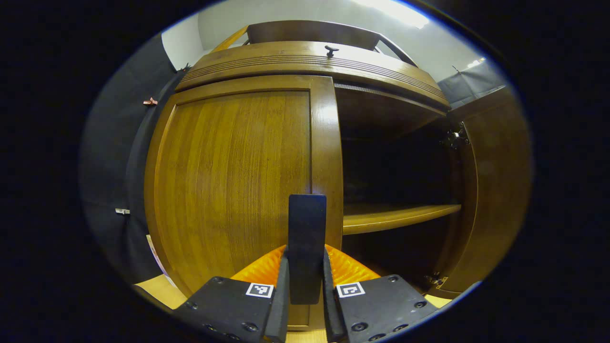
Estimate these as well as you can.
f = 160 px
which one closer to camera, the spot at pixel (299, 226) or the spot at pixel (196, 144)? The spot at pixel (299, 226).
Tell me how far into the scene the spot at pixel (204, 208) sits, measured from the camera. 13.6 centimetres.
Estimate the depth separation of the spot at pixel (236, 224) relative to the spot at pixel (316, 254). 3.2 centimetres.
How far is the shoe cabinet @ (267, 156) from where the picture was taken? 14.7 centimetres.
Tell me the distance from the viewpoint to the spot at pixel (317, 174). 14.5 centimetres.
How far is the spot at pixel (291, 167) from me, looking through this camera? 14.6 centimetres.
